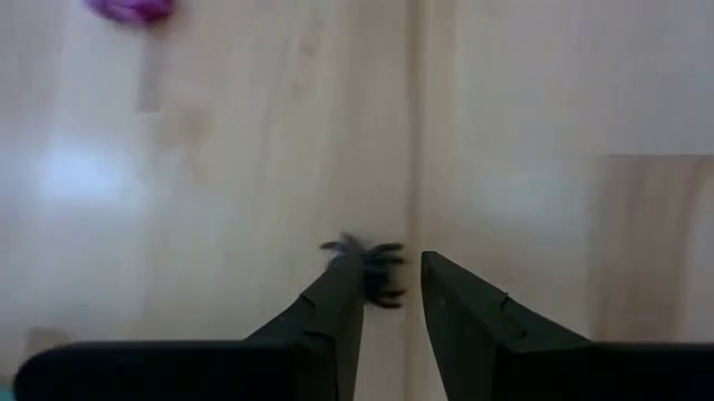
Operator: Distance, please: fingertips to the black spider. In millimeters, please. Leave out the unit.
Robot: 17
